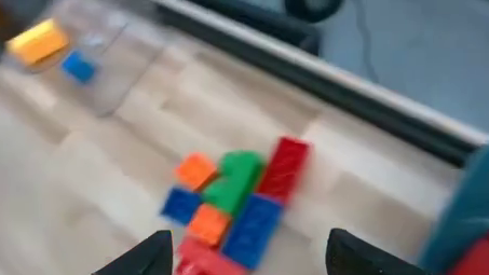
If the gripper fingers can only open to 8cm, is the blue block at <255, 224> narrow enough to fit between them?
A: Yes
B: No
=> A: Yes
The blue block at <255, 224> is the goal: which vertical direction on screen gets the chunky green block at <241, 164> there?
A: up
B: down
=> B: down
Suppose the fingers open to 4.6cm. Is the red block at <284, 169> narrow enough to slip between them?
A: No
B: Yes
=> B: Yes
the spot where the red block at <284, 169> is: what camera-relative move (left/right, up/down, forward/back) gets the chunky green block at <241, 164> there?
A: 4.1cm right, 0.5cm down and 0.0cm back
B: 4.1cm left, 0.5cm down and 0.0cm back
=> A: 4.1cm right, 0.5cm down and 0.0cm back
